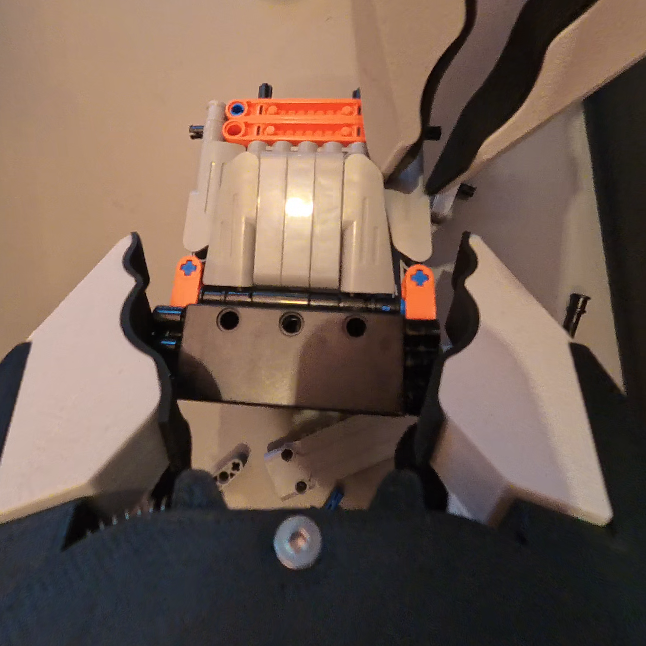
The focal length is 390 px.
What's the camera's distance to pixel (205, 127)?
119 millimeters
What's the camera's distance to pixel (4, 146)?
201 millimeters
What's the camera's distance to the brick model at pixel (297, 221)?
104 millimeters
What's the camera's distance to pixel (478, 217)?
196 millimeters
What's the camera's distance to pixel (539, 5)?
71 millimeters
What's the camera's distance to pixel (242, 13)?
191 millimeters
